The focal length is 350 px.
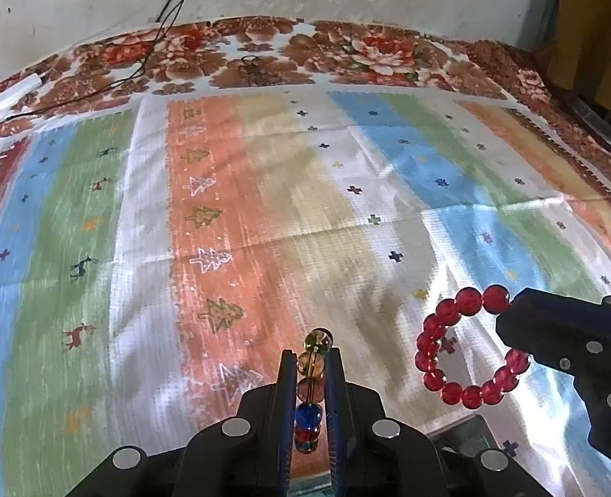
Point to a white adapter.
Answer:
(17, 90)

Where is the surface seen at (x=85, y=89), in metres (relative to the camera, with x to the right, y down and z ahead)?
(-0.508, -0.381, 0.641)

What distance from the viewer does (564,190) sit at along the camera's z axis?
548 mm

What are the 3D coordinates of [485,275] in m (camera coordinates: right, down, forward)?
(0.208, 0.028, 0.368)

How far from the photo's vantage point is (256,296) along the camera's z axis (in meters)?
0.327

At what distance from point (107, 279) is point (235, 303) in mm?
137

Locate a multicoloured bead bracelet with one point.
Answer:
(309, 384)

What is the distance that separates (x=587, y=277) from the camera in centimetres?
38.3

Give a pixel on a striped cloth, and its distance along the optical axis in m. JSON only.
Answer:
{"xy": [246, 219], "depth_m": 0.396}

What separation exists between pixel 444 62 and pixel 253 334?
3.141ft

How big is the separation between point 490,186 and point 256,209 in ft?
1.204

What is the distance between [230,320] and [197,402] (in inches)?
3.22

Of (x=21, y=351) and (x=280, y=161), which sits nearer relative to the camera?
(x=21, y=351)

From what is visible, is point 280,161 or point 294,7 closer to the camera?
point 280,161

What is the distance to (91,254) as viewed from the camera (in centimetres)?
33.5

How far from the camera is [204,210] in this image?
40.3cm

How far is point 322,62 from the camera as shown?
2.587ft

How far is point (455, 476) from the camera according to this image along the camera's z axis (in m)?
0.061

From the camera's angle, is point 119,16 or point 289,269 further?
point 119,16

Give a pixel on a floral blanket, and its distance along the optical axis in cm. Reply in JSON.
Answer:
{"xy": [361, 50], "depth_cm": 83.2}

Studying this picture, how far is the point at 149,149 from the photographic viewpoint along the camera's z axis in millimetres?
487
